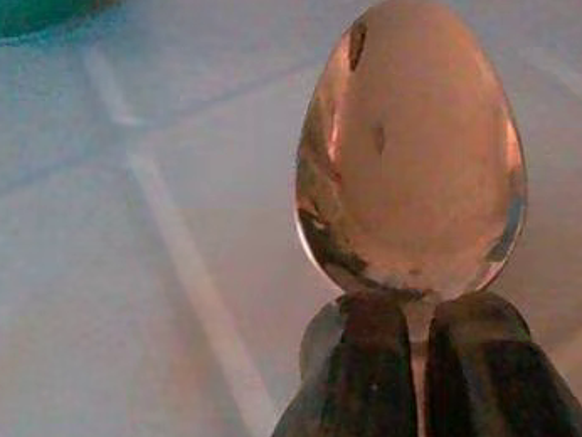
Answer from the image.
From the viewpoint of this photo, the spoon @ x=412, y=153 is 11.9 cm away.
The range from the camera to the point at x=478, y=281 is 11.5 cm.
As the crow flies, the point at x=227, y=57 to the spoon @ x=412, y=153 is 9.9 cm.
